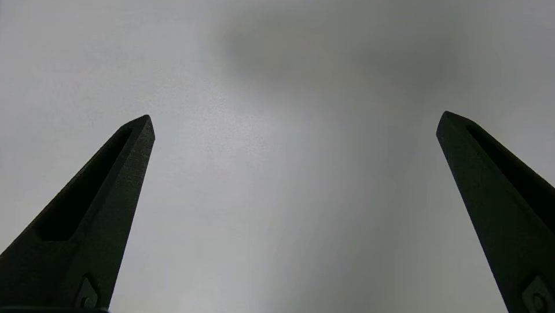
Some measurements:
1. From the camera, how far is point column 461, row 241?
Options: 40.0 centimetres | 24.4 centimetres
24.4 centimetres
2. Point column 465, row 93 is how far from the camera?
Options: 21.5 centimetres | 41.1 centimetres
21.5 centimetres
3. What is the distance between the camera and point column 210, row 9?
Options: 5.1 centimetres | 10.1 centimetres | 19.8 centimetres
19.8 centimetres
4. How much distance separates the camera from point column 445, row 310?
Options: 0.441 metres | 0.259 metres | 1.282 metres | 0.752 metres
0.259 metres
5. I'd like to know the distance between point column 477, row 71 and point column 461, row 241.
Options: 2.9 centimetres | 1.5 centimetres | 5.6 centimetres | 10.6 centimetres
10.6 centimetres
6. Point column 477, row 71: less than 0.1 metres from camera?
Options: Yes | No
No
